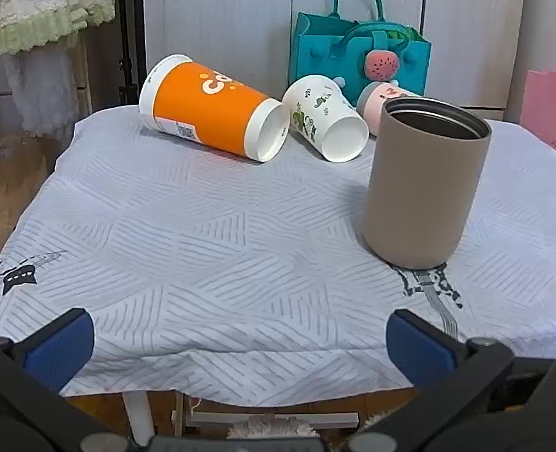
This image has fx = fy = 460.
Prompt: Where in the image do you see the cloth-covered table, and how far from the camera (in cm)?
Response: (229, 256), 31 centimetres

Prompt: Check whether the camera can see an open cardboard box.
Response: No

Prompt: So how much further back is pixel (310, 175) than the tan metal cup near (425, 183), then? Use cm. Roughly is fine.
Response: 14 centimetres

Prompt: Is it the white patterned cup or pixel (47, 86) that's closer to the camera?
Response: The white patterned cup

